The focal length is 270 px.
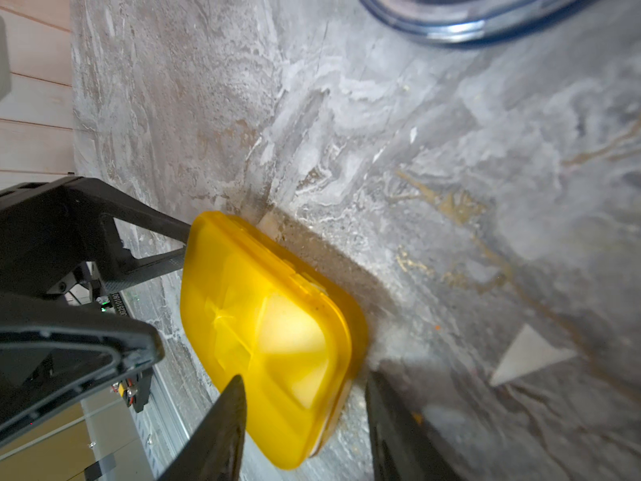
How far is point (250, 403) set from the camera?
0.108 meters

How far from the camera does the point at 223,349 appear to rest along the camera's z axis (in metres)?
0.117

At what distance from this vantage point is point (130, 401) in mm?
278

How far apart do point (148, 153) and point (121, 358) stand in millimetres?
167

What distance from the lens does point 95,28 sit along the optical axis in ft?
0.863

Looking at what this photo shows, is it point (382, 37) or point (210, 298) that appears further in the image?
point (210, 298)

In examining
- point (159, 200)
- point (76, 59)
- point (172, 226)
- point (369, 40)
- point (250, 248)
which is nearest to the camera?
point (369, 40)

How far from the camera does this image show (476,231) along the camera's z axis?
72 mm

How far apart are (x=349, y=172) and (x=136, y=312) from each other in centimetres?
28.8

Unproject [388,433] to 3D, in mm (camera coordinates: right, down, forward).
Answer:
(18, 49, 75)

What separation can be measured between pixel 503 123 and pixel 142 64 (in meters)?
0.241

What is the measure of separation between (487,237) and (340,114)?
0.059 metres

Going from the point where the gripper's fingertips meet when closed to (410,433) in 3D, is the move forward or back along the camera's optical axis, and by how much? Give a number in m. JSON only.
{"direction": "back", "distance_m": 0.028}

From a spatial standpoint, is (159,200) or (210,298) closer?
(210,298)

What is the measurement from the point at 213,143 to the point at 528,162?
0.139 meters

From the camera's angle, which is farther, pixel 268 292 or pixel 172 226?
pixel 172 226

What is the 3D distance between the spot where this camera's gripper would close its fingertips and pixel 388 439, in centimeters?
3.1

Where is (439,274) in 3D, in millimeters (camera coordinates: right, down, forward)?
(34, 9, 79)

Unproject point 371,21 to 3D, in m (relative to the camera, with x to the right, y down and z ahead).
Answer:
(0.016, -0.063, 0.083)

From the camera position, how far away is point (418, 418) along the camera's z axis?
88 mm

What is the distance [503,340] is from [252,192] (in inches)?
4.30

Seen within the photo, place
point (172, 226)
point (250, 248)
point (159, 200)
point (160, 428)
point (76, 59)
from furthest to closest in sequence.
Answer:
point (76, 59)
point (160, 428)
point (159, 200)
point (172, 226)
point (250, 248)

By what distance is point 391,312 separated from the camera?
9.0cm

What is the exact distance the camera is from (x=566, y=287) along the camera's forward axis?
2.46 inches

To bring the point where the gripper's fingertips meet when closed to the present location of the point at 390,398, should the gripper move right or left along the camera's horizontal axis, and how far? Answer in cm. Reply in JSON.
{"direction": "right", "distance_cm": 2.4}

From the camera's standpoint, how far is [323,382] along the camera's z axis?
85 mm

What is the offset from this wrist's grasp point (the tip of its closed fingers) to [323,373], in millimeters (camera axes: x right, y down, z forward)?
(4, -11, -11)
